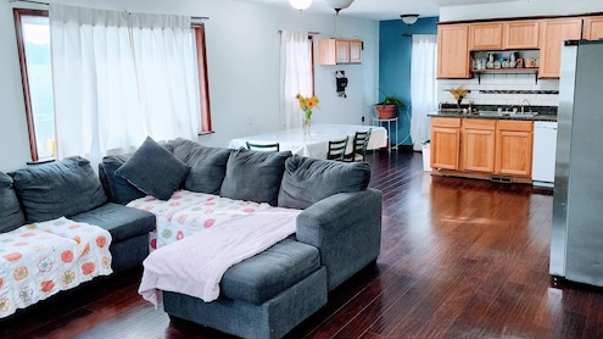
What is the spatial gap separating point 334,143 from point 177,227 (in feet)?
7.73

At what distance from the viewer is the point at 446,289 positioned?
11.6 ft

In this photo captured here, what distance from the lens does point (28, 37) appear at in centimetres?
441

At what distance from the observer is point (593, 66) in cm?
325

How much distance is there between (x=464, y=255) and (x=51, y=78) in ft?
13.1

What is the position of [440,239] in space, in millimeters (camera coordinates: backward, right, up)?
(-4513, 1281, -644)

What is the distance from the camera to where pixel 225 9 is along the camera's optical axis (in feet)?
20.0

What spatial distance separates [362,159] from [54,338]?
13.8ft

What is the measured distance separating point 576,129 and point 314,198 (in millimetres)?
1947

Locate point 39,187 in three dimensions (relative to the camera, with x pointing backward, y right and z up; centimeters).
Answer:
(-396, -205, -14)

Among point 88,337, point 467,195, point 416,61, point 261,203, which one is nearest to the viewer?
point 88,337

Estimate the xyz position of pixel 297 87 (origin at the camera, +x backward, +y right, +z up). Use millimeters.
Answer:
(-7410, -52, 1243)

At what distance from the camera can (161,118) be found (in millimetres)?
5443

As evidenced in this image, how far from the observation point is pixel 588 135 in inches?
131

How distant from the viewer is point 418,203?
574cm

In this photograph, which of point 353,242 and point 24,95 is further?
point 24,95

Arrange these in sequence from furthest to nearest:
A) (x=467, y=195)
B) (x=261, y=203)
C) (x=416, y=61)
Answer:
1. (x=416, y=61)
2. (x=467, y=195)
3. (x=261, y=203)

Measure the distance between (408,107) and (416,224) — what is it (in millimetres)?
4828

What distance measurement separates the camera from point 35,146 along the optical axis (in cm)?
448

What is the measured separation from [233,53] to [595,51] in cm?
421

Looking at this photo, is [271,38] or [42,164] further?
[271,38]

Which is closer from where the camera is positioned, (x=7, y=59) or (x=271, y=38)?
(x=7, y=59)

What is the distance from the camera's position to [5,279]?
3.11 metres
